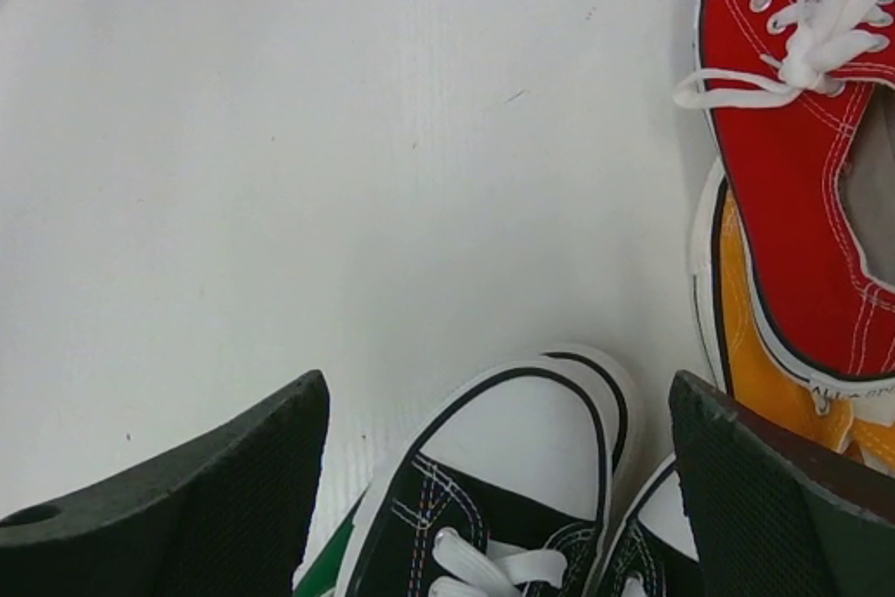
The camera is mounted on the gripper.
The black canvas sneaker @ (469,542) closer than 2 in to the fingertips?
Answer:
No.
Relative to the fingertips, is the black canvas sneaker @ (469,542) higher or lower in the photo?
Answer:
Lower.
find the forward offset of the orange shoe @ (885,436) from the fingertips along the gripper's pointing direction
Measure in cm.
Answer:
3.7
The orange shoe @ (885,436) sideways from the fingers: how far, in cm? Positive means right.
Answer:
+14.1
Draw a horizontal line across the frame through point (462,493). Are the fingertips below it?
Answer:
No.
